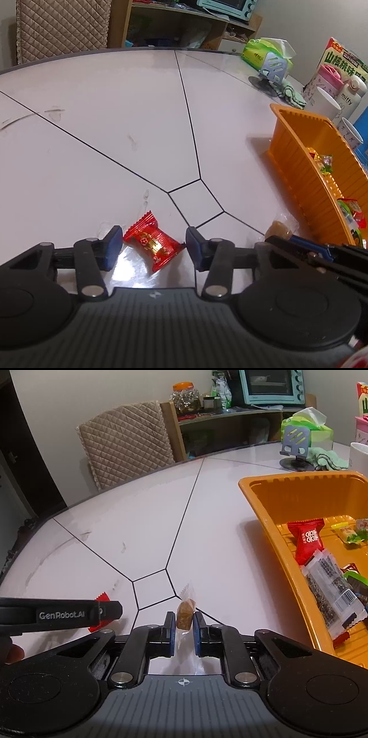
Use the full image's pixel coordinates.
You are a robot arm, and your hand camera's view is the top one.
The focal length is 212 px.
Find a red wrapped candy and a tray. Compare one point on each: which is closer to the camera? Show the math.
Red wrapped candy: at (153, 242), depth: about 16.2 cm
Tray: at (290, 158), depth: about 23.8 cm
Depths: 16.2 < 23.8
Closer to the camera: red wrapped candy
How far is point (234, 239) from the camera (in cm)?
19.6
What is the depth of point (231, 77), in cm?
43.0
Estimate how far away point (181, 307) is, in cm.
5.3
